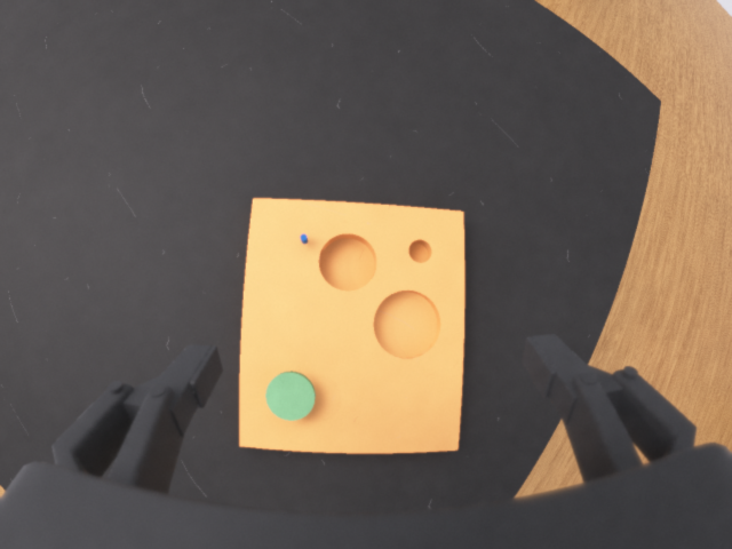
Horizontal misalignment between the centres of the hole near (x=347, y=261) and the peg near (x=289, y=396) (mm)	87
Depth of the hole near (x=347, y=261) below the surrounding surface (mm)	12
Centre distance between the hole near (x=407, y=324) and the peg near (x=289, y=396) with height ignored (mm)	82
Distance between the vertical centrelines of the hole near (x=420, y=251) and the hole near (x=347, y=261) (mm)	46
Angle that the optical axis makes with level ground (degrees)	80
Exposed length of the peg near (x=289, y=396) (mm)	9
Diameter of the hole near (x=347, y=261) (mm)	36
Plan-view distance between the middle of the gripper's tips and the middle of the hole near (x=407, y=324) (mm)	36
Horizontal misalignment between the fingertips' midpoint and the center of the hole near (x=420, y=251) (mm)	72
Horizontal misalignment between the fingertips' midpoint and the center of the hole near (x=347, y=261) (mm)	50
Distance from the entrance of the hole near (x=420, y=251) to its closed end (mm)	10
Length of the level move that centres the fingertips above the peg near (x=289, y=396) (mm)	47
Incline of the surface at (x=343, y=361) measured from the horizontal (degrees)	0
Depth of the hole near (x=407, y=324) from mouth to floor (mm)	8
